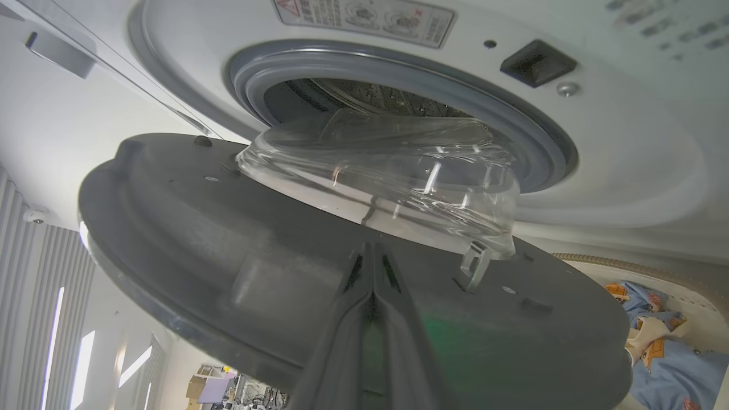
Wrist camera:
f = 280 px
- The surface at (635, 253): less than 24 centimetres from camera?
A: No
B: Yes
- A: No
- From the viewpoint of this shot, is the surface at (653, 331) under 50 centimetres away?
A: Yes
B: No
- A: Yes
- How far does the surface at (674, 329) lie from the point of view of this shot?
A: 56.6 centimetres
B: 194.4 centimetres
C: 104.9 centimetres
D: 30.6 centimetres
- D: 30.6 centimetres
